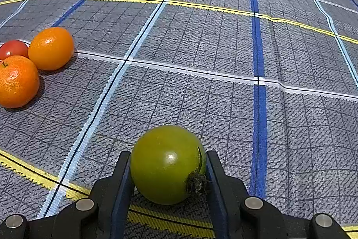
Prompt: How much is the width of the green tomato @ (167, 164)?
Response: 3.2 centimetres.

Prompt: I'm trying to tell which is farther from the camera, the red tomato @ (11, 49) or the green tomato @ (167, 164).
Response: The red tomato.

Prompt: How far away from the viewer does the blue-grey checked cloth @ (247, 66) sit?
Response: 18.0 centimetres.

